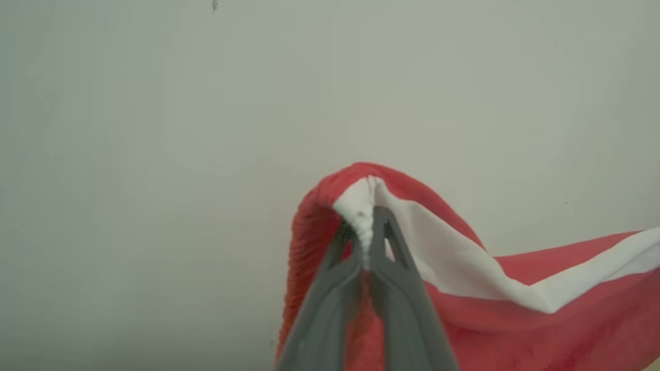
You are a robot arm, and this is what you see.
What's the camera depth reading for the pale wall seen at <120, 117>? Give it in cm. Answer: 27.8
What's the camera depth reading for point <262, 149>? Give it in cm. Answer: 32.7
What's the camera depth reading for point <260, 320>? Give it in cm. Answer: 39.7
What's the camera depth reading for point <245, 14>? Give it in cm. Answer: 28.3
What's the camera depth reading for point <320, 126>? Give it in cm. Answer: 33.9
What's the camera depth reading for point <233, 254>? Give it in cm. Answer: 35.4
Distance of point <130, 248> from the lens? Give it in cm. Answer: 31.4
